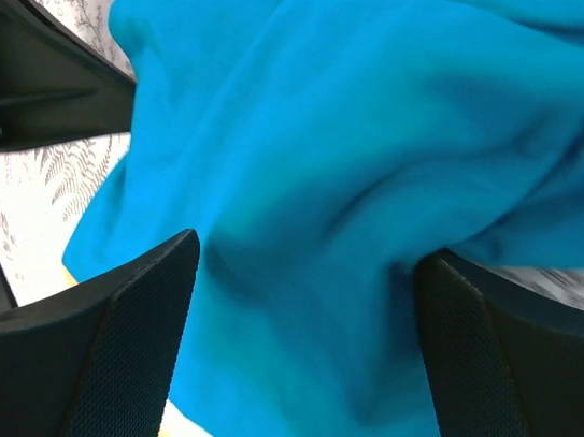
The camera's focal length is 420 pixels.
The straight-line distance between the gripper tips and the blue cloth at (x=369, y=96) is 2.2 in.
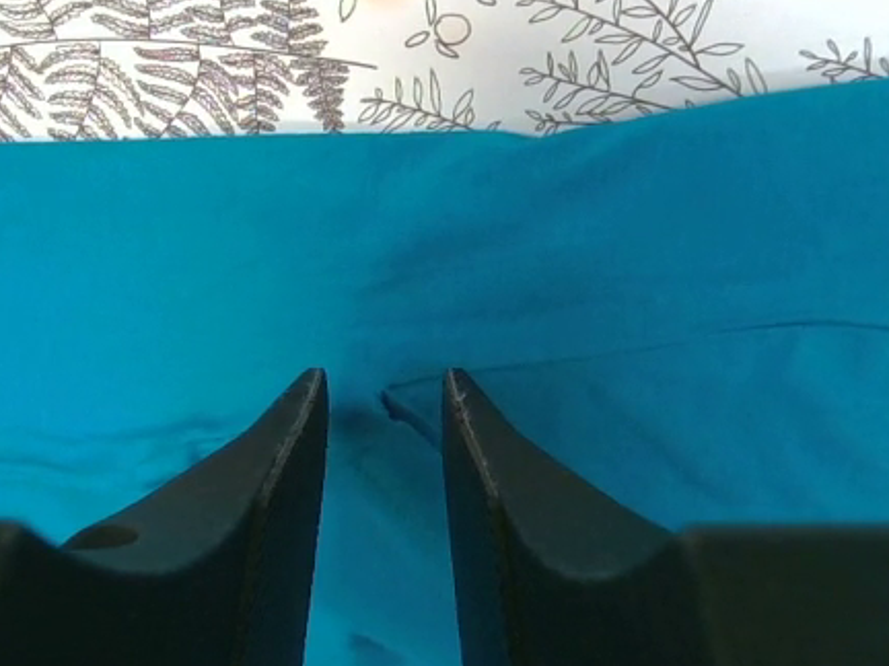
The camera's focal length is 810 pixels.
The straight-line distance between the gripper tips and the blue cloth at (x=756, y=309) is 2.8 in.
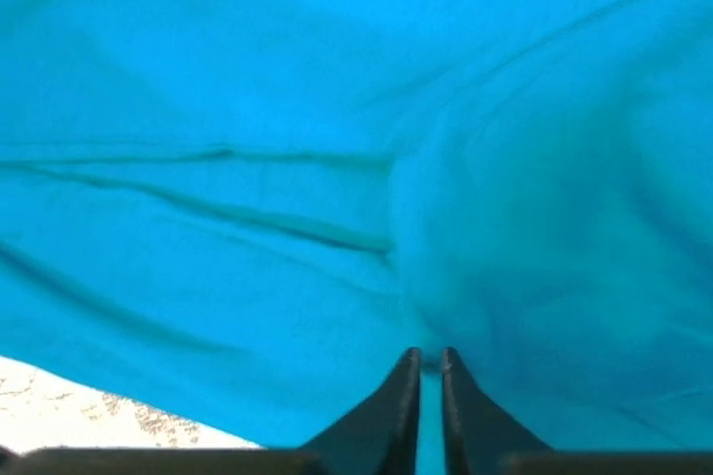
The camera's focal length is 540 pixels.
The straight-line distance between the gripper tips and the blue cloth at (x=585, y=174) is 2.9 in.
